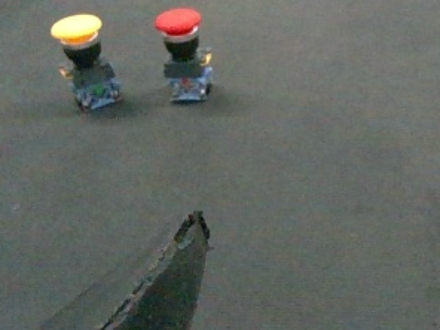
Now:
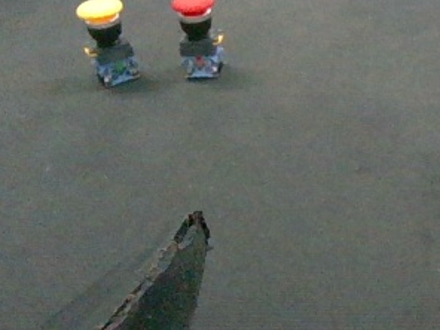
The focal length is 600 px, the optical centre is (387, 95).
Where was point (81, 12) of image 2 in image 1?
[56, 32]
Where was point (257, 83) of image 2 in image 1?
[249, 107]
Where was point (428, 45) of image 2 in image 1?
[433, 62]
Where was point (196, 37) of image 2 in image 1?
[182, 58]
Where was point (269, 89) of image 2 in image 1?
[262, 114]
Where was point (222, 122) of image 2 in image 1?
[209, 153]
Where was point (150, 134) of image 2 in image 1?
[130, 167]
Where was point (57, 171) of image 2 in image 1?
[25, 211]
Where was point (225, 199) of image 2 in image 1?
[209, 246]
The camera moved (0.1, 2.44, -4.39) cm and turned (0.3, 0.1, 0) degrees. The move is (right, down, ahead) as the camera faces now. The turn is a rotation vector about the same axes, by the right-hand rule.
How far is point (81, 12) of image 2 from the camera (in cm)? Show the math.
Match in image 1: (56, 32)
Lens distortion: small
Without the rotation = (56, 32) rotated by (-0.3, -0.1, 0) degrees = (55, 35)
Shift in x = 55 - 81 = -26 px
Pixels from centre = 55 - 387 = -332 px
Depth = (focal length * move right - pixels from centre * move ahead) / shift = (600 * 0.1 - (-332) * (-4.39)) / (-26) = (60 - 1457.48) / (-26) = -1397.48 / (-26) = 53.7 cm
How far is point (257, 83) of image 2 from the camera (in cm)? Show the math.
Match in image 1: (249, 107)
Lens distortion: small
Without the rotation = (249, 107) rotated by (-0.3, -0.1, 0) degrees = (248, 110)
Shift in y = 110 - 83 = 27 px
Pixels from centre = 110 - 95 = 15 px
Depth = (focal length * move down - pixels from centre * move ahead) / shift = (600 * 2.44 - 15 * (-4.39)) / 27 = (1464 - (-65.85)) / 27 = 1529.85 / 27 = 56.7 cm
